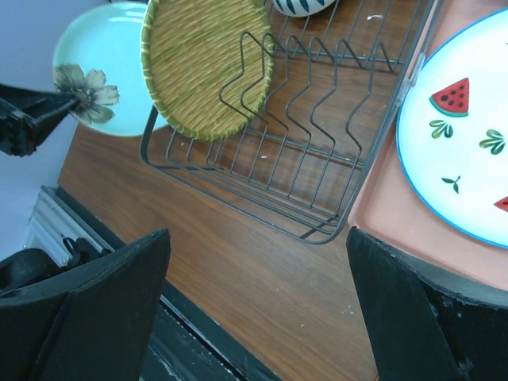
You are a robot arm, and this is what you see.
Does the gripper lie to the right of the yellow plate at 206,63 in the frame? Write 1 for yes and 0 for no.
1
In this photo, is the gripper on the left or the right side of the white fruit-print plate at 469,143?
left
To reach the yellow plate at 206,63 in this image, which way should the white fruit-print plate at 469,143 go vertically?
up
